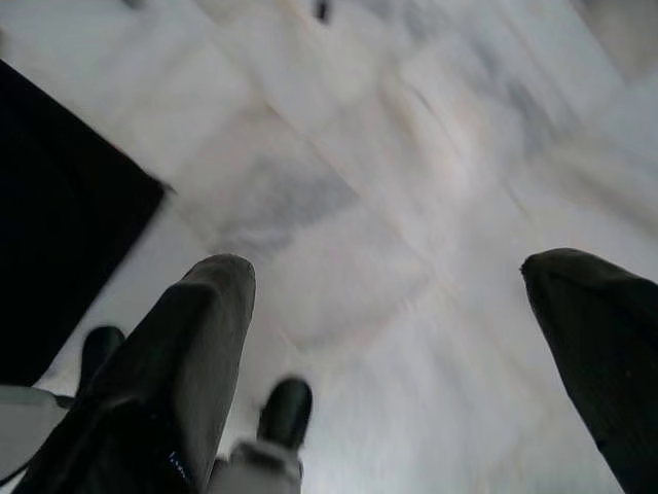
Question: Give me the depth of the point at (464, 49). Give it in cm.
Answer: 71.8 cm.

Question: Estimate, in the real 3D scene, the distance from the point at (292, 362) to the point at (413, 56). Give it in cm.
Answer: 54.2 cm.

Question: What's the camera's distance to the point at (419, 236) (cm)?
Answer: 67.3 cm.

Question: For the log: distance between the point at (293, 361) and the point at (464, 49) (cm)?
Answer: 59.9 cm.

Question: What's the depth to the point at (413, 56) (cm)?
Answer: 69.9 cm.

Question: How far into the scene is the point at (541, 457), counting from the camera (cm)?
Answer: 63.6 cm.

